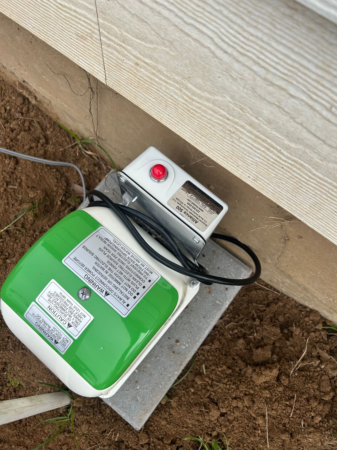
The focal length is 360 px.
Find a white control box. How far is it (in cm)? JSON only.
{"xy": [172, 195], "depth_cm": 48.5}
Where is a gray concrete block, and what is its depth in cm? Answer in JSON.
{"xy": [180, 331], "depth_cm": 64.6}
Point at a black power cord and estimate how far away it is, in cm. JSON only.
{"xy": [173, 244], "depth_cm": 49.0}
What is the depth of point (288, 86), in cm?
31.5
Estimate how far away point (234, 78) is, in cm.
33.7
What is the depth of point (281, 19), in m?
0.291
